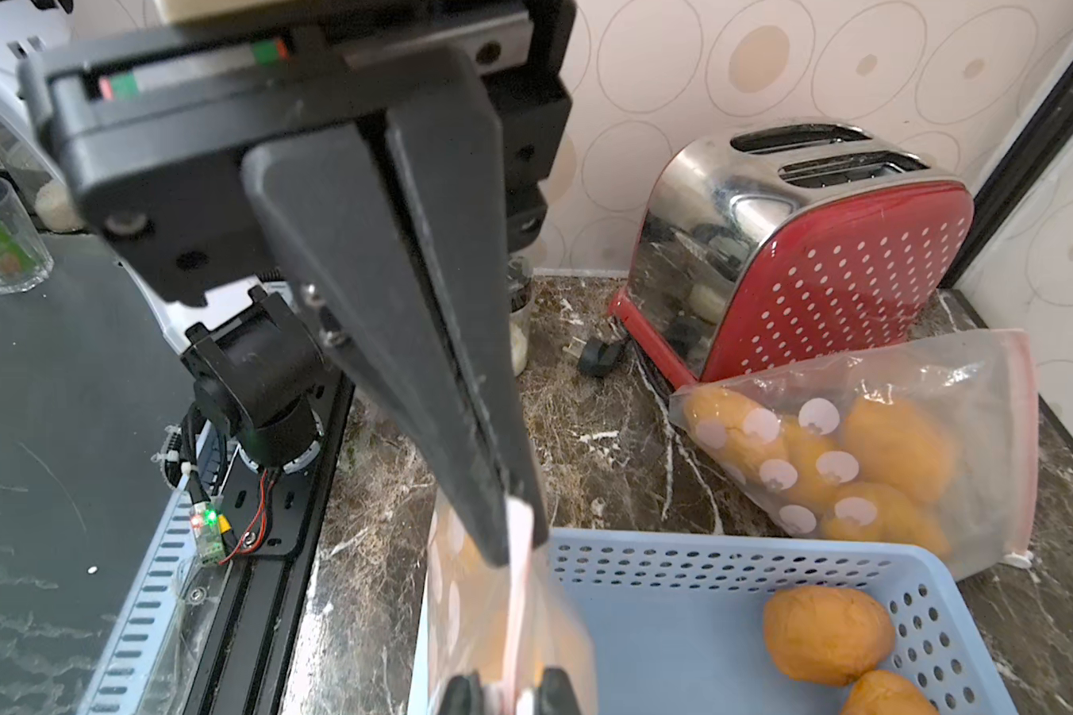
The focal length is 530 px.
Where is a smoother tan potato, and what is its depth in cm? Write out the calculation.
Location: (829, 634)
Opposite edges: (764, 636), (894, 636)
Span in the image = 894 - 764 = 130 px
True span ≈ 8.3 cm
Distance from the camera = focal length · true span / span in the image = 530 · 8.3 / 130 = 33.8 cm
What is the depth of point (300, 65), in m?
0.091
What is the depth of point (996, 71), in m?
0.545
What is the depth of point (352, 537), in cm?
43.6
